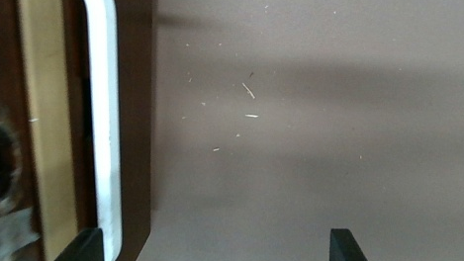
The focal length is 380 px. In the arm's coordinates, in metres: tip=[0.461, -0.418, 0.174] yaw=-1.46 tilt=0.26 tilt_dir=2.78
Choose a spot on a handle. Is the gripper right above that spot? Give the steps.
Handle: at (104, 110)
Going straight down, the gripper lands at: (253, 99)
Gap right in the image ≈ -0.057 m
Gap up in the image ≈ 0.047 m (measured in the arm's xy plane; from this camera angle, the point appears below the landing spot)
Image right, in the arm's axes = (cos(yaw), sin(yaw)) = (cos(-1.46), sin(-1.46)) = (0.111, -0.994)
Image up, in the arm's axes = (-sin(yaw), cos(yaw)) = (0.994, 0.111)
Move = gap right × image right + gap up × image up = -0.057 × (0.111, -0.994) + 0.047 × (0.994, 0.111) = (0.040, 0.062) m
Goal = tip + move = (0.461, -0.418) + (0.040, 0.062) = (0.501, -0.356) m
Distance to move = √(0.040² + 0.062²) = 0.074 m
Lined up (within 0.02 m)? 0.074 ≥ 0.02, so no
